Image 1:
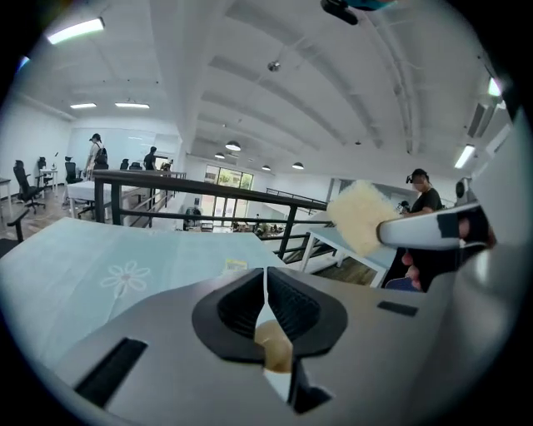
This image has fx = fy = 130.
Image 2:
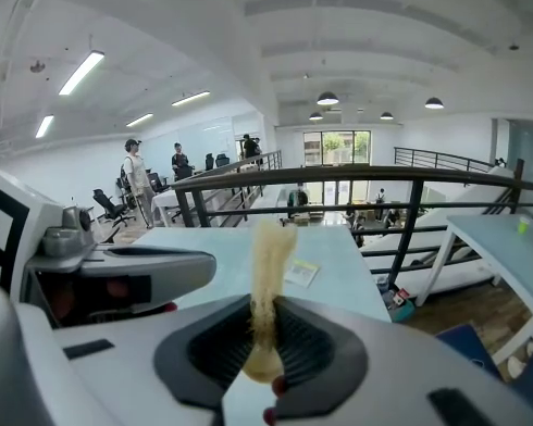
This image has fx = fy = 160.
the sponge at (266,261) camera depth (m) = 0.11
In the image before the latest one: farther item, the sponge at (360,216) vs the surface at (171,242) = surface at (171,242)
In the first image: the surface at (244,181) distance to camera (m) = 6.86
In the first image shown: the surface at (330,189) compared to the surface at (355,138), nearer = surface at (355,138)
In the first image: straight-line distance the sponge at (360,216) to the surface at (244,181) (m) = 7.02
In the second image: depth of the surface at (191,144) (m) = 4.87
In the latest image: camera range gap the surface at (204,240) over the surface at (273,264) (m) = 0.67
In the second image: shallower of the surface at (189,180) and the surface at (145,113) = surface at (189,180)
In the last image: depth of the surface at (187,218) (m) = 1.13
